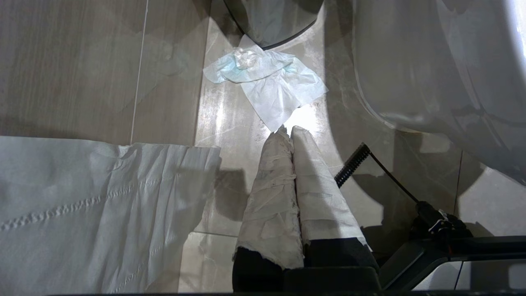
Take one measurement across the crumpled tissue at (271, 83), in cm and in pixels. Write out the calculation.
Actual size ~ 19.7 cm
Edge pixels: (232, 52), (300, 106)
Size in pixels = sqrt((300 - 232)**2 + (106 - 52)**2) = 87 px
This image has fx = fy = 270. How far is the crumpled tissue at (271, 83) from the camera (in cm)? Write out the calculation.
Depth = focal length * actual size / size in pixels = 270 * 19.7 / 87 = 61.1 cm
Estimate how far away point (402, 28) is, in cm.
39.3
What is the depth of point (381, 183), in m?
0.609
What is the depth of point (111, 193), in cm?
12.2
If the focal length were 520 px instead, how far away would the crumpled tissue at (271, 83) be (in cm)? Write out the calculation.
Depth = focal length * actual size / size in pixels = 520 * 19.7 / 87 = 117.7 cm
